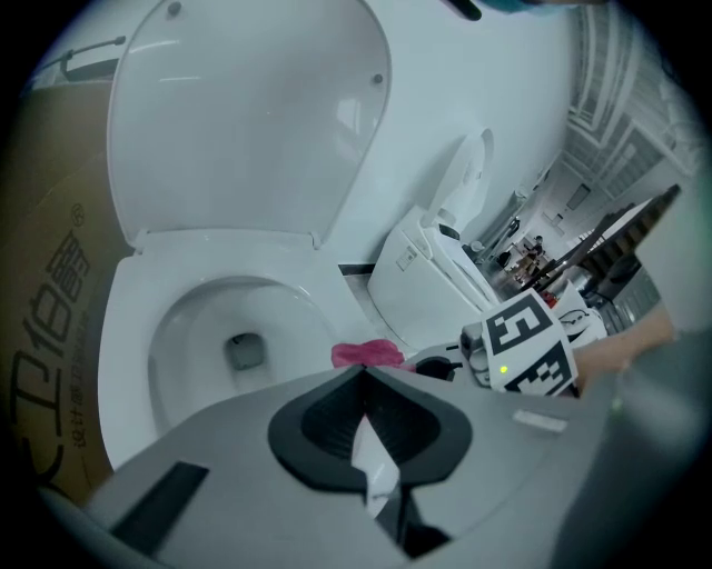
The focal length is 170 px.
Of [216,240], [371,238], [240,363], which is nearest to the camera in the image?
[216,240]

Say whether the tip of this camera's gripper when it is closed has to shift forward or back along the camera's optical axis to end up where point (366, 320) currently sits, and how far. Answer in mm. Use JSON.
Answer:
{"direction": "forward", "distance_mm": 173}

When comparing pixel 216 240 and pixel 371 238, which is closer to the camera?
pixel 216 240

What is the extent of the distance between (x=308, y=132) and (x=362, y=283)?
89.5 centimetres

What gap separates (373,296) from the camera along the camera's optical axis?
100.4 centimetres

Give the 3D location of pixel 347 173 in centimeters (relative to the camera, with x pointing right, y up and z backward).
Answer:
(-1.8, 18.7, -25.9)

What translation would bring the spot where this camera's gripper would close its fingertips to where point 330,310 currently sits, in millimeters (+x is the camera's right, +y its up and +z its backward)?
(-51, 9, -153)

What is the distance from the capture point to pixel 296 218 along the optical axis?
27.9cm

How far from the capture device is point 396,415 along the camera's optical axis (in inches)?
2.74

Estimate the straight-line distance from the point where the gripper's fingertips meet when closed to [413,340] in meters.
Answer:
0.85

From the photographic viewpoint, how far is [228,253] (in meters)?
0.21

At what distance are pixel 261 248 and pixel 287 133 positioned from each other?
17.6 centimetres

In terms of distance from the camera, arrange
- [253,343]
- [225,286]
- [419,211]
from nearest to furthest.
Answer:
[225,286], [253,343], [419,211]

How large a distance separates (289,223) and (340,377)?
0.907ft

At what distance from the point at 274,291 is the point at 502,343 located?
0.36 m

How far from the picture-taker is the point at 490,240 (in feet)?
5.50

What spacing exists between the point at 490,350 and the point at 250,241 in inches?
13.17

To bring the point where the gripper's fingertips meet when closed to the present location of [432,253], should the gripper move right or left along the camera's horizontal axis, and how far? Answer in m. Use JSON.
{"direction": "right", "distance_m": 0.297}

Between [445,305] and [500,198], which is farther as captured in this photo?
[500,198]

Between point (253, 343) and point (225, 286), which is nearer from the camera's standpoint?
point (225, 286)

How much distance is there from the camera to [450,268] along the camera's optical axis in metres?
0.62

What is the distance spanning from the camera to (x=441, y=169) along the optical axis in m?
0.66

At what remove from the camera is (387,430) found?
76 mm

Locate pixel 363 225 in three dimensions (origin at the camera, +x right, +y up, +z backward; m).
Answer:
(0.024, 0.264, -0.739)

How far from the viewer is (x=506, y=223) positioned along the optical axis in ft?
5.05

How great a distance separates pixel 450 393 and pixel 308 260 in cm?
28.0

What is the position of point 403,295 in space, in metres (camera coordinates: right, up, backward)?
(0.223, -0.060, -0.810)
